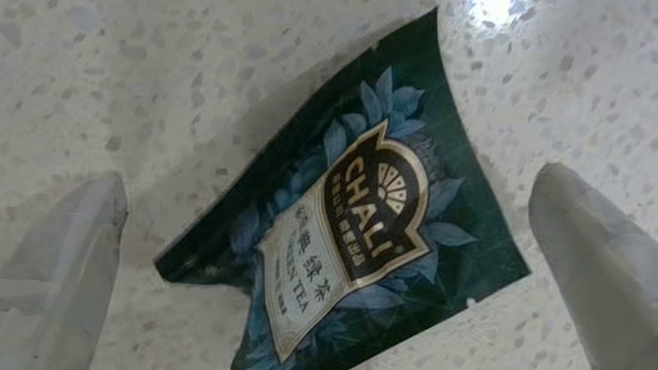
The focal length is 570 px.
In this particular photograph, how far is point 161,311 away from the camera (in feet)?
0.484

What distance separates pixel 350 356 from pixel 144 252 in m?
0.060

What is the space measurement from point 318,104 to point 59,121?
0.064 metres

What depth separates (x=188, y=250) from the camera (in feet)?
0.475

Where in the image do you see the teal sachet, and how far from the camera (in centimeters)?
(351, 226), 14.2 centimeters

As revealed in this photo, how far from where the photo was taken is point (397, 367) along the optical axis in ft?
0.546

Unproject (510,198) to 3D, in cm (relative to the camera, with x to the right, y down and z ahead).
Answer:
(5.1, 0.4, 16.6)

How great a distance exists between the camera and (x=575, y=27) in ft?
0.532

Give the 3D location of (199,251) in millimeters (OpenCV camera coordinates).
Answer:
(-34, 17, 145)

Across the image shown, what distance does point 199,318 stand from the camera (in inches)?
5.92

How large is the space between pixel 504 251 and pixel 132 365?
0.105 meters

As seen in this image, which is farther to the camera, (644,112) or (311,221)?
(644,112)

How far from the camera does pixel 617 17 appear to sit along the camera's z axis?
16.5 centimetres

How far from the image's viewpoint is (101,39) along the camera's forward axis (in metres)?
0.134

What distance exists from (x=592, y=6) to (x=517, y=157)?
0.044m

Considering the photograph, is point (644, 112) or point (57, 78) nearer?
point (57, 78)

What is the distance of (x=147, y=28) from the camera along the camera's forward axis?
0.136 m
